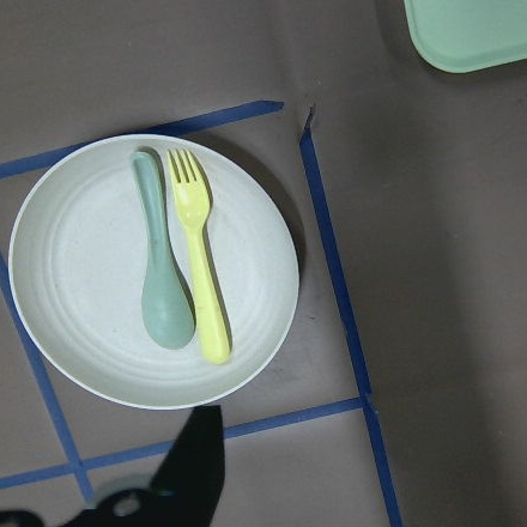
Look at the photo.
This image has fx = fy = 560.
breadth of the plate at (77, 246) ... 202 mm.
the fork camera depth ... 395 mm.
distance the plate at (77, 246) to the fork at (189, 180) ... 99 mm.
